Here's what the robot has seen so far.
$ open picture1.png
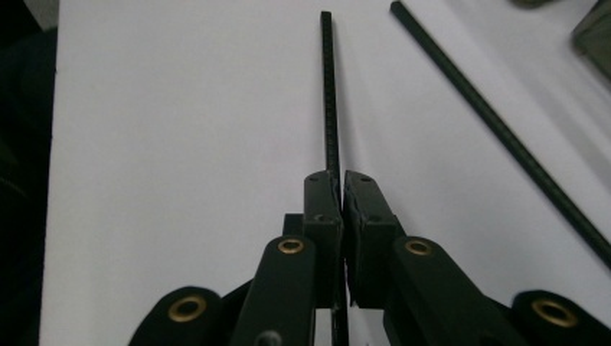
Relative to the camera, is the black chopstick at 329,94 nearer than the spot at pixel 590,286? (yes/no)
no
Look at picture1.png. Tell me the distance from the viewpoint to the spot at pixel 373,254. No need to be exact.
Roughly 0.07 m from the viewpoint.
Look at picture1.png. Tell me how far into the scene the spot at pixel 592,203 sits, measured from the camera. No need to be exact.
Its depth is about 0.12 m.
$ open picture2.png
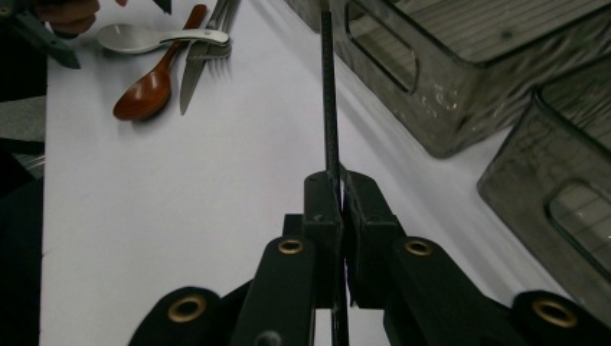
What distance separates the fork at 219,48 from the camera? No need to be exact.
It's roughly 0.31 m from the lens.
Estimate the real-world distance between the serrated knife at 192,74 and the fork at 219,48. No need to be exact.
It comes to 0.04 m.
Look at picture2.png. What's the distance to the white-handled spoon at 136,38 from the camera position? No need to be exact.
It's 0.32 m away.
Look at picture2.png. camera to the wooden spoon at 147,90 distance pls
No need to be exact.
Estimated at 0.27 m.
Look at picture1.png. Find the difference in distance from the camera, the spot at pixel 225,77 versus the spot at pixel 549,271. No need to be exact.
Just about 0.06 m.
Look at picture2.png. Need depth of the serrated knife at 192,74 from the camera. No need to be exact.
It's 0.29 m away.
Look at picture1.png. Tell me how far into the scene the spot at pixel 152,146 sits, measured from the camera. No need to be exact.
0.16 m.
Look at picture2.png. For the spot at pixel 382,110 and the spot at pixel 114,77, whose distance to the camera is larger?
the spot at pixel 114,77
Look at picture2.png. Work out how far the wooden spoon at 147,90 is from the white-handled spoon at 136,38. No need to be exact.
Somewhere around 0.10 m.
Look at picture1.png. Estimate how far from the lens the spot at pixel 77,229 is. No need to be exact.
0.14 m.
